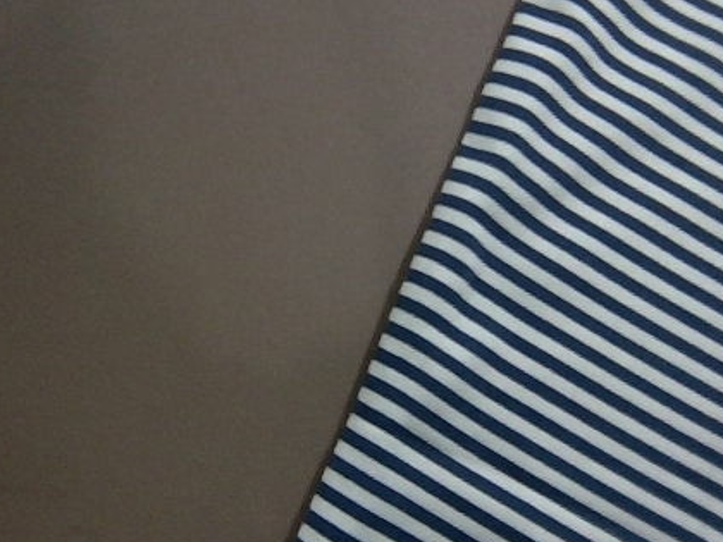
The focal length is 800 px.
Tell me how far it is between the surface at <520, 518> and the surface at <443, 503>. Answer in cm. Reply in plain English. Somewhere around 1.8 centimeters.
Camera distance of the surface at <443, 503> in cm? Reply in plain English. Looks like 18.2 centimeters.
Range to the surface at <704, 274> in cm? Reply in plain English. That's 19.7 centimeters.
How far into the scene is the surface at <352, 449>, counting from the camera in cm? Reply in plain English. About 17.9 centimeters.
